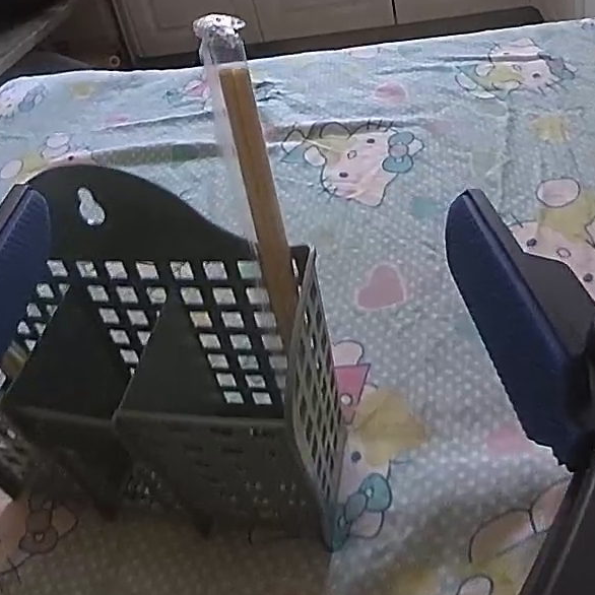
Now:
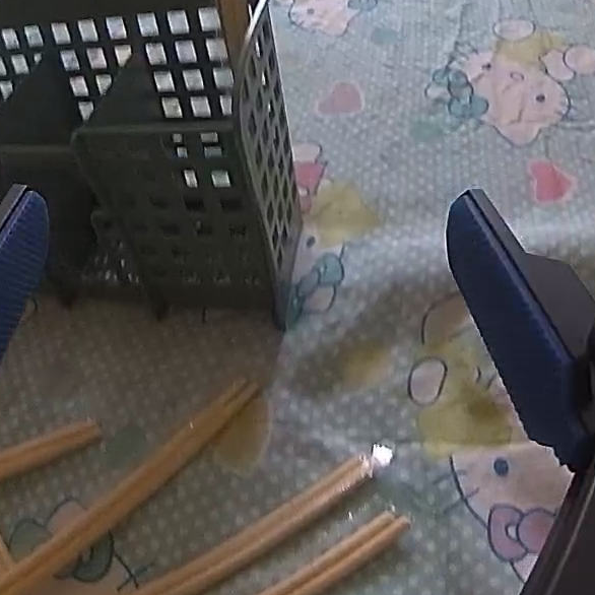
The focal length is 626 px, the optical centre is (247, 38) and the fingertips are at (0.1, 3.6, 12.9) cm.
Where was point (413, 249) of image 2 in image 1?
[461, 468]
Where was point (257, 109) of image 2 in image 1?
[305, 372]
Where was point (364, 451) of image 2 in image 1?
out of view
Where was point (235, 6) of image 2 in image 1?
[278, 267]
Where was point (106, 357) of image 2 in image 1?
[153, 575]
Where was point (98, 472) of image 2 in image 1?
out of view
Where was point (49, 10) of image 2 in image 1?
[73, 249]
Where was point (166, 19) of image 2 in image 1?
[202, 268]
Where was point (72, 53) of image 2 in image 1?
[101, 288]
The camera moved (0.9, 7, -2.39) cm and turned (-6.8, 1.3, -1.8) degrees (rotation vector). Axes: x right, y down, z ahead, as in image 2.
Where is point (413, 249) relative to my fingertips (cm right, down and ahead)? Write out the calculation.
Match in image 1: (461, 468)
Lens distortion: too large to triangulate
Depth by eye ≈ 25.9 cm
Right of the camera ≈ 7.3 cm
Down from the camera ≈ 9.3 cm
From the fingertips = (right, down, depth) - fingertips = (7.3, 9.3, 25.9) - (0.1, 3.6, 12.9) = (7.2, 5.7, 13.0) cm
Between the fingers? no
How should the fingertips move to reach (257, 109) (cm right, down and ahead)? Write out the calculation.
Match in image 1: (305, 372)
Lens distortion: too large to triangulate
Depth by eye ≈ 22.6 cm
Right of the camera = (x - centre x) * depth / focal length = (257 - 247) * 22.6 / 626 = 0.4 cm
Down from the camera = (y - centre y) * depth / focal length = (109 - 38) * 22.6 / 626 = 2.6 cm
From the fingertips = (right, down, depth) - fingertips = (0.4, 2.6, 22.6) - (0.1, 3.6, 12.9) = (0.3, -1.0, 9.7) cm
Between the fingers? no
